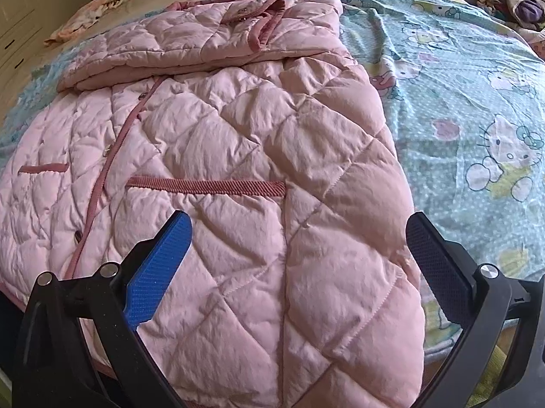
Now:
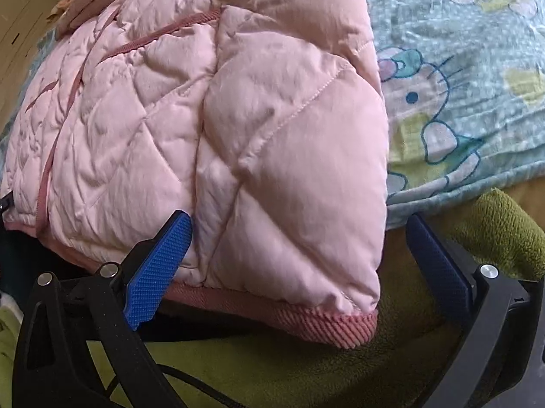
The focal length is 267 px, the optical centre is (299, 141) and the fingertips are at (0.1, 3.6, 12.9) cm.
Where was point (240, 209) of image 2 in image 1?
[336, 381]
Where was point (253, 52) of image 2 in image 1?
[334, 259]
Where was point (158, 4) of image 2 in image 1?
[205, 141]
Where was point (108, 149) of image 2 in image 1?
[175, 309]
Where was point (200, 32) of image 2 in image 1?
[270, 212]
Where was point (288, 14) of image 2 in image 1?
[357, 219]
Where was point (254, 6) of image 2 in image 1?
[322, 196]
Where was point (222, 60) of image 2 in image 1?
[298, 253]
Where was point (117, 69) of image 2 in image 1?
[164, 212]
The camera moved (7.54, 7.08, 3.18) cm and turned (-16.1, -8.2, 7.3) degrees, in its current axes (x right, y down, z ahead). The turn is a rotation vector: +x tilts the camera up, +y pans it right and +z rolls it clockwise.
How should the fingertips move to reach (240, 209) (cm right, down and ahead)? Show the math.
Same point in image 1: (336, 381)
Lens distortion: too large to triangulate
Estimated depth ≈ 10.0 cm
Right of the camera ≈ -2.3 cm
Down from the camera ≈ 2.7 cm
From the fingertips = (right, down, depth) − fingertips = (-2.3, 2.7, 10.0) − (0.1, 3.6, 12.9) = (-2.4, -0.9, -2.9) cm
Between the fingers? maybe
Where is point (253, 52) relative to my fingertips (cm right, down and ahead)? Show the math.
Same point in image 1: (334, 259)
Lens distortion: small
Without the rotation = (334, 259) rotated by (16.1, 8.2, -7.3) degrees = (379, 172)
Disparity in x = 379 − 253 = 126 px
Pixels from centre = 379 − 299 = 80 px
Depth = (focal length × move right − pixels from centre × move ahead) ÷ disparity = (267 × 7.54 − 80 × 3.18) ÷ 126 = (2013.18 − 254.4) ÷ 126 = 1758.78 ÷ 126 = 14.0 cm
Right of the camera ≈ -2.6 cm
Down from the camera ≈ -4.9 cm
From the fingertips = (right, down, depth) − fingertips = (-2.6, -4.9, 14.0) − (0.1, 3.6, 12.9) = (-2.7, -8.5, 1.1) cm
Between the fingers? no
